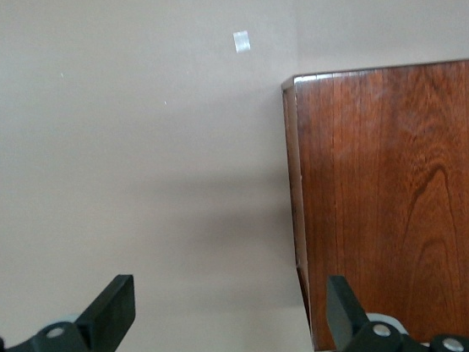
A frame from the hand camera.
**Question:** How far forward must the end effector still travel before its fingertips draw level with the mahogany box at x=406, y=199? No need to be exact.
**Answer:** 21 centimetres

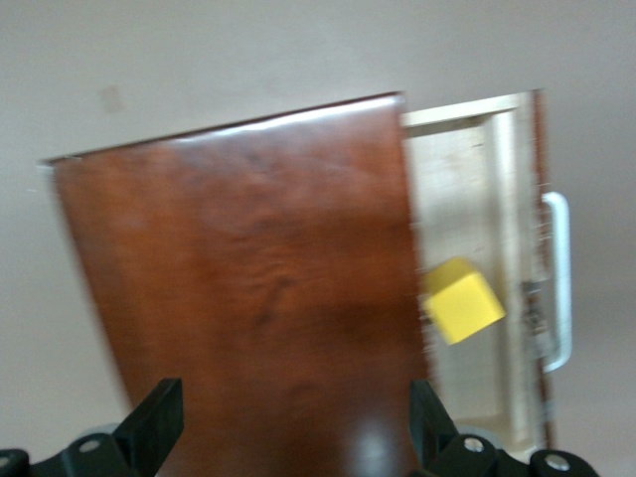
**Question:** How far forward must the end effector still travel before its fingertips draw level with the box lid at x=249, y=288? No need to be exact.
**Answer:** 12 centimetres

